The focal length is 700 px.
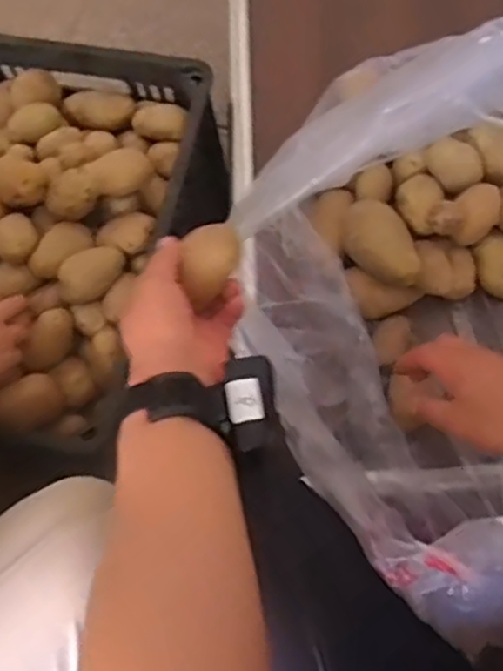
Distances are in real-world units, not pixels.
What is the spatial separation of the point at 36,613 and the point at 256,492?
18.2 centimetres

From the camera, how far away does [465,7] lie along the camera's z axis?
95.5 centimetres

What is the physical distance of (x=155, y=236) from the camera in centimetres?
79.1

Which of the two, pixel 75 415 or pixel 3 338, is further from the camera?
pixel 75 415

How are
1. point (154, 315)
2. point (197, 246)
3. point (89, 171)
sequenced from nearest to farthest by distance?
point (154, 315), point (197, 246), point (89, 171)

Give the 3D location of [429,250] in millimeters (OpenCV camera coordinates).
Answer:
(179, -86, 680)

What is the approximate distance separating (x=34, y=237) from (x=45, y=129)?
0.174m

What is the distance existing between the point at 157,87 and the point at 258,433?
1.964 feet

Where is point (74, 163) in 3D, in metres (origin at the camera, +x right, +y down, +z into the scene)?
(-0.202, -0.201, 0.815)

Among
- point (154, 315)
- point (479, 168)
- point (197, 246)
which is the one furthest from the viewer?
point (479, 168)

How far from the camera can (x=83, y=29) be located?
129.4cm

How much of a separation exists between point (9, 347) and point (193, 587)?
0.416 m

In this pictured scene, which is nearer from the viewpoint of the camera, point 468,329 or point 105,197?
point 468,329

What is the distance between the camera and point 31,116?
87.1 centimetres

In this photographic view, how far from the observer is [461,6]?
958mm

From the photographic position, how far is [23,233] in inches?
30.89

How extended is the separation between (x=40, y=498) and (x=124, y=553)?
20.6 centimetres

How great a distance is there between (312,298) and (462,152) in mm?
222

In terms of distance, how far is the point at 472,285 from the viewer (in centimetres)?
70.9

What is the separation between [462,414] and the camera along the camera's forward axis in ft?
1.773

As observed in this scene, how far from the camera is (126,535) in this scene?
0.385 metres

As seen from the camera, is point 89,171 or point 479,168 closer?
point 479,168

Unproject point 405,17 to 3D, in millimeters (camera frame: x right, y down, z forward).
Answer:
(234, -480, 1011)
